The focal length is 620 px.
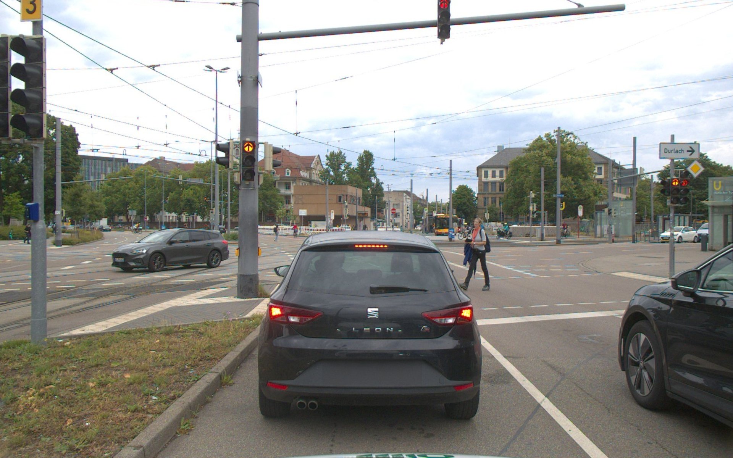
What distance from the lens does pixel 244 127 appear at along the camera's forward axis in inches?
508

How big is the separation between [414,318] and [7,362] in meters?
4.83

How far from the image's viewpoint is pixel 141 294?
14.4 m

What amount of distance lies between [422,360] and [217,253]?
20.6m

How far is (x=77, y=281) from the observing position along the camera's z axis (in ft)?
57.9

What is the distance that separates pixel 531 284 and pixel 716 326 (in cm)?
1336

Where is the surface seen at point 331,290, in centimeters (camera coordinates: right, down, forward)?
(-29, 44, 438)

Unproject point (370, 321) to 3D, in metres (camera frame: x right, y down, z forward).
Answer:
(-0.01, 0.63, 4.26)

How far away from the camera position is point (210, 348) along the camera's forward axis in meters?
6.93

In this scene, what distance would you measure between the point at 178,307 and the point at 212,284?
5.04 metres

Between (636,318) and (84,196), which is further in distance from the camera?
(84,196)

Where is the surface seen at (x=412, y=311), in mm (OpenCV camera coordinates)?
(283, 576, 4327)

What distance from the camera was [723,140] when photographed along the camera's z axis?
3195 centimetres

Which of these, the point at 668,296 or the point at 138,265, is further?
the point at 138,265

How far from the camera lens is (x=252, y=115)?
12967 millimetres

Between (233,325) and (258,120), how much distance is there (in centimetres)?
558

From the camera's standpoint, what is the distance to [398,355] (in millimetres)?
4260

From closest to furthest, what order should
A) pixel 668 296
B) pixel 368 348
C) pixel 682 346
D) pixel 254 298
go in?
pixel 368 348 < pixel 682 346 < pixel 668 296 < pixel 254 298

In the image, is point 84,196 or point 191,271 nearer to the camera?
point 191,271

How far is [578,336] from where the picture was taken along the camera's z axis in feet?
29.0

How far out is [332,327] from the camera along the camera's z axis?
4.26 meters

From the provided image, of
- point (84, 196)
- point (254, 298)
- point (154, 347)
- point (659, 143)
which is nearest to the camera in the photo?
point (154, 347)

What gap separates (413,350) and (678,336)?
225 cm
